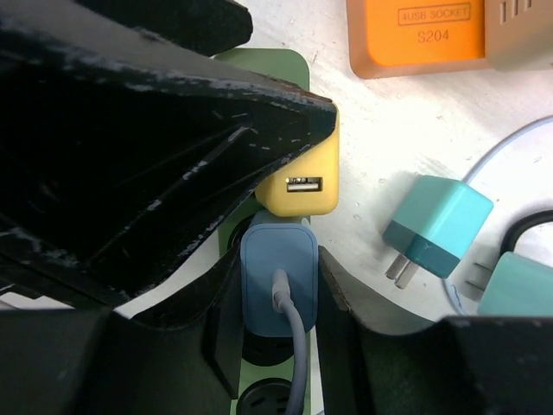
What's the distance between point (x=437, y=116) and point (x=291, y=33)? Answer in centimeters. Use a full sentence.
Point (x=437, y=116) and point (x=291, y=33) sit about 9.2 centimeters from each other.
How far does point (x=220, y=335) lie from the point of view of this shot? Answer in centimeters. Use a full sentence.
The distance from the camera to point (x=220, y=335) is 8.8 centimeters.
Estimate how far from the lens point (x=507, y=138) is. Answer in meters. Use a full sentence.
From where the picture was taken, point (x=507, y=138) is about 0.194 meters away.
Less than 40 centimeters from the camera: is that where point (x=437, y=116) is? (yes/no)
yes
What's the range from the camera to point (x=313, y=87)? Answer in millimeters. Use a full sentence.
From where the picture was taken, point (x=313, y=87) is about 183 millimeters away.
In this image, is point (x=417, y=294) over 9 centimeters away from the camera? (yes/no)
yes
